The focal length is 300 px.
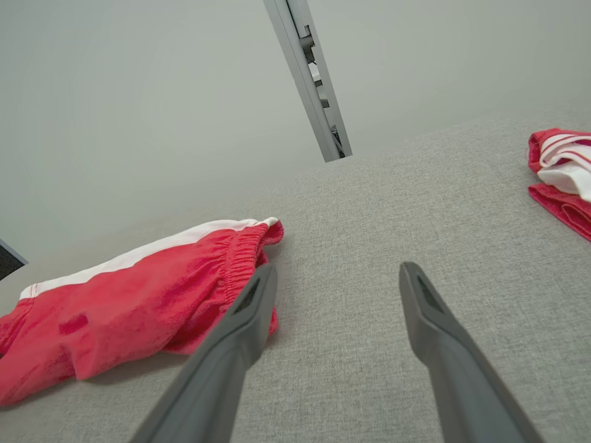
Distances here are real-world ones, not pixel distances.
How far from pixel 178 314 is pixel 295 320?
74mm

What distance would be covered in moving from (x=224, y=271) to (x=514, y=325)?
6.90 inches

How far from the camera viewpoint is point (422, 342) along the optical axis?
76 millimetres

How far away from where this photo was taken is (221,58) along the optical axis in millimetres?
623

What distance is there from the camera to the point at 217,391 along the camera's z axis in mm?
65

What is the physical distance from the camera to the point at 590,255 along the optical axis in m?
0.147

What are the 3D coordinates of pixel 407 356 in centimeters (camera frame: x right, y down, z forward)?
(5.7, 6.9, 14.5)

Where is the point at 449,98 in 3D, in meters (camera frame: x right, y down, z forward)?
(0.304, -0.245, 0.590)

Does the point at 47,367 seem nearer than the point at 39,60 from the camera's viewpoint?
Yes

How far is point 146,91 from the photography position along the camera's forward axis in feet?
2.217

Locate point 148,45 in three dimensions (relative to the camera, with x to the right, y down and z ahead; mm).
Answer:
(-273, -329, 627)

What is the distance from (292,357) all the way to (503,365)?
4.28 inches

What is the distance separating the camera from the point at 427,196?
244 mm

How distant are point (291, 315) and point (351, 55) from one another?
0.554m

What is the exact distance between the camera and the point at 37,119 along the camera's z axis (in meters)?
0.737

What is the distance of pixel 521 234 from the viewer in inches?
6.95

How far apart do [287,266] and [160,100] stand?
59.0cm

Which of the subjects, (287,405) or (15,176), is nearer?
(287,405)

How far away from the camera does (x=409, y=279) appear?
90mm

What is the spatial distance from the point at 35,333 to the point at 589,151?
41.6 cm

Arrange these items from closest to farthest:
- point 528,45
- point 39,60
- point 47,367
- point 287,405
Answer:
point 287,405 → point 47,367 → point 528,45 → point 39,60

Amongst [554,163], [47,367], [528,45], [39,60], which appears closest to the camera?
[554,163]

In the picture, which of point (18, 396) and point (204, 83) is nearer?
point (18, 396)
